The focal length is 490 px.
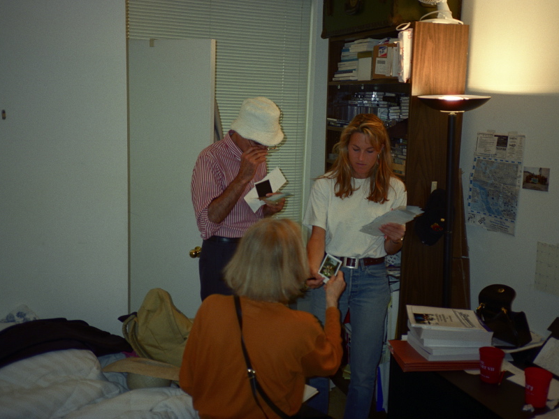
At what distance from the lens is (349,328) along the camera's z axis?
2.96m

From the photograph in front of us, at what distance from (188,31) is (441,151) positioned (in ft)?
7.09

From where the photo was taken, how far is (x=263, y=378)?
58.2 inches

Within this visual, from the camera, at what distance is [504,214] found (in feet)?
8.13

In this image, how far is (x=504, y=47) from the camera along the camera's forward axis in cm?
249

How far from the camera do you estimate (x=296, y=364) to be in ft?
4.95

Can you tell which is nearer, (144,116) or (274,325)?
(274,325)

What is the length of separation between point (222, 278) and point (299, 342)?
0.89 metres

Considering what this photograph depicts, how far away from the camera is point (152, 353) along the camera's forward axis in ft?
7.82

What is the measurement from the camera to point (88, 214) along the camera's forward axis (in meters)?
2.47

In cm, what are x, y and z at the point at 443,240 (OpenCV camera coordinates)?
(91, 17, 270)

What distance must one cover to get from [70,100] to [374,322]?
180 cm

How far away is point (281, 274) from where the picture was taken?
5.08 feet

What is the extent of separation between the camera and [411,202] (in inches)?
104

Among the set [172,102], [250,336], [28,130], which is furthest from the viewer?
[172,102]

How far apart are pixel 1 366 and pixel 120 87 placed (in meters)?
1.36

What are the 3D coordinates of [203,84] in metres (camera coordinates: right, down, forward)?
(-0.43, -0.71, 2.75)

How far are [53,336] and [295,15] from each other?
2997mm

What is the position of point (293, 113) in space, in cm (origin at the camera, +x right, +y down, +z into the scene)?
(12, -80, 406)

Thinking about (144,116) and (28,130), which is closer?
(28,130)

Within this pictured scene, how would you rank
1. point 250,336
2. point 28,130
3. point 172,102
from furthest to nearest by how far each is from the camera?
point 172,102 > point 28,130 > point 250,336

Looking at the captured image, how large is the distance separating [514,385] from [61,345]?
6.18ft
